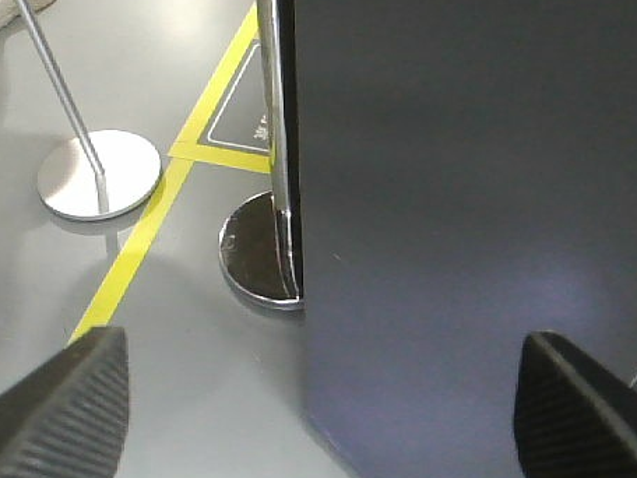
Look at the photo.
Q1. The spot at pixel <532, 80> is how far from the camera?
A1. 433 millimetres

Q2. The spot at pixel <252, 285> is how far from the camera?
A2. 1366 millimetres

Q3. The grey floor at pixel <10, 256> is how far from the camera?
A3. 1488 millimetres

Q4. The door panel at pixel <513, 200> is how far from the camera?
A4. 509 millimetres

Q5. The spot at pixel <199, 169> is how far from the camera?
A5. 1630 millimetres

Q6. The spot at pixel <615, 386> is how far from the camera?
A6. 95 millimetres

